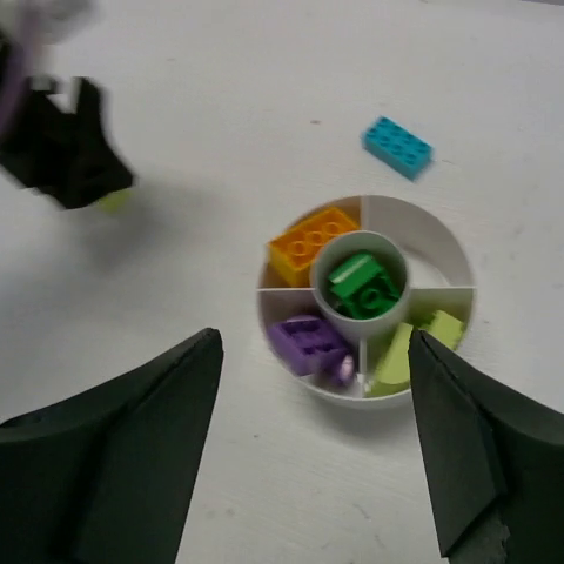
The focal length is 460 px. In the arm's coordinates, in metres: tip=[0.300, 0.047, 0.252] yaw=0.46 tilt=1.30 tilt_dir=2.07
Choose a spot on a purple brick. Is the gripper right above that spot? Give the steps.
Purple brick: pixel (303, 340)
Where the gripper would land: (364, 428)
Error right in the image ~ -0.032 m
Error up in the image ~ 0.044 m
Image right, in the arm's axes = (cos(yaw), sin(yaw)) = (cos(0.46), sin(0.46)) = (0.896, 0.444)
Image up, in the arm's axes = (-sin(yaw), cos(yaw)) = (-0.444, 0.896)
Move = error right * image right + error up * image up = -0.032 * (0.896, 0.444) + 0.044 * (-0.444, 0.896) = (-0.048, 0.025) m
New position = tip + move = (0.300, 0.047) + (-0.048, 0.025) = (0.252, 0.072) m
Distance to move = sqrt((-0.048)**2 + 0.025**2) = 0.054 m
Lined up (within 0.02 m)? 0.054 >= 0.02, so no
